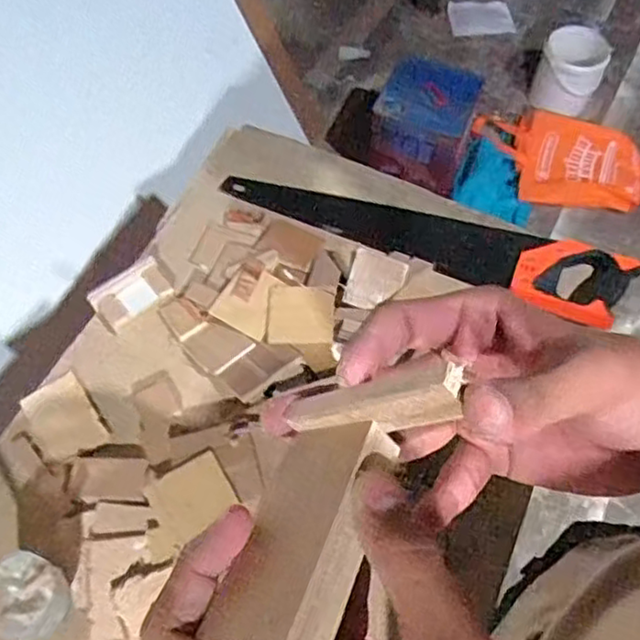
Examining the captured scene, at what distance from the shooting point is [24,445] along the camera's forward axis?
2.292ft

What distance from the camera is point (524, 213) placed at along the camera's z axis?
6.104 feet

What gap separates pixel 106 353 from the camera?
767mm

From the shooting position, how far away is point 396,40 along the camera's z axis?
79.06 inches

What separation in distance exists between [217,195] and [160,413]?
0.31 meters

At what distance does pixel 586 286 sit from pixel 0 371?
957 mm

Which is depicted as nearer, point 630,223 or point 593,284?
point 593,284

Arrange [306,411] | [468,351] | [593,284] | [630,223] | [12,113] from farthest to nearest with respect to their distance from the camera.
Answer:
[630,223] → [12,113] → [593,284] → [468,351] → [306,411]

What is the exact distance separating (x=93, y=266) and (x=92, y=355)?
544mm

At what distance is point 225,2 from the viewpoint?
1334 millimetres

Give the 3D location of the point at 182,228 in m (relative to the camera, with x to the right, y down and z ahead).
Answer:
(-0.173, -0.114, 0.843)

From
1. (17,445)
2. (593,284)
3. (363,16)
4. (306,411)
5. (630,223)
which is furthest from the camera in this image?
(363,16)

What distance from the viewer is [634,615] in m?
0.34

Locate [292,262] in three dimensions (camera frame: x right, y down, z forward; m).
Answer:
(-0.033, -0.069, 0.812)

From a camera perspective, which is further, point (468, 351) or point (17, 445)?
point (17, 445)

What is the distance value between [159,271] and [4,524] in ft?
1.03

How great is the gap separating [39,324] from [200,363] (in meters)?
0.59

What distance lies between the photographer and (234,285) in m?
0.77

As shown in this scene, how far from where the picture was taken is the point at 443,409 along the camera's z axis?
0.22 metres

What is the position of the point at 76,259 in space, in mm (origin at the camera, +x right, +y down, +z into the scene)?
(-449, -111, 1240)

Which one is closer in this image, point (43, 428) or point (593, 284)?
point (43, 428)

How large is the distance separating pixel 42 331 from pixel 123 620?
2.388 feet

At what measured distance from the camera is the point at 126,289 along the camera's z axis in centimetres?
77.7
